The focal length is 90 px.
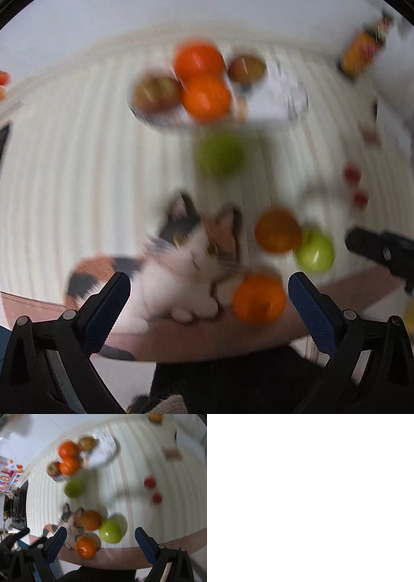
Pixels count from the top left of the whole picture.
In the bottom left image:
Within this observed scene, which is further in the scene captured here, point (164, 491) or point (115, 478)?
point (115, 478)

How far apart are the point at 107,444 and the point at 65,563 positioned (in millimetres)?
1521

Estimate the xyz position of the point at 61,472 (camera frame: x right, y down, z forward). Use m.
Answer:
(-0.149, -0.092, 0.278)

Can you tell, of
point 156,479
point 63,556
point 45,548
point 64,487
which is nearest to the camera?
point 45,548

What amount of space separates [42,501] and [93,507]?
0.937 ft

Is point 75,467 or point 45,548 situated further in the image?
point 75,467

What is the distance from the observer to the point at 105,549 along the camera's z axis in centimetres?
22.0

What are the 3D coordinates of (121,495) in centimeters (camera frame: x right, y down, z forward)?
(4.9, -0.7, 23.3)

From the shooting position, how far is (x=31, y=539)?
1.220ft

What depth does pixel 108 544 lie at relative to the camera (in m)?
0.221

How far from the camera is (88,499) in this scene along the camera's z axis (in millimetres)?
264

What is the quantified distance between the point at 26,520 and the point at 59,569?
125.9cm

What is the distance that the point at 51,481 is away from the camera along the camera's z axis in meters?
0.346

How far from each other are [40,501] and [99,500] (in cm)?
32.0

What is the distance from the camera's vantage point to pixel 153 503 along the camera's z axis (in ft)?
0.658

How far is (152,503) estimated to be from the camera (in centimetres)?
20.2

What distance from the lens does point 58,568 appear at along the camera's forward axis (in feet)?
3.302

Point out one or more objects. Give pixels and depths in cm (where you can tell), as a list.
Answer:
- black stove (16, 504)
- patterned fruit bowl (108, 449): 25.8 cm
- green apple (73, 487): 23.8 cm
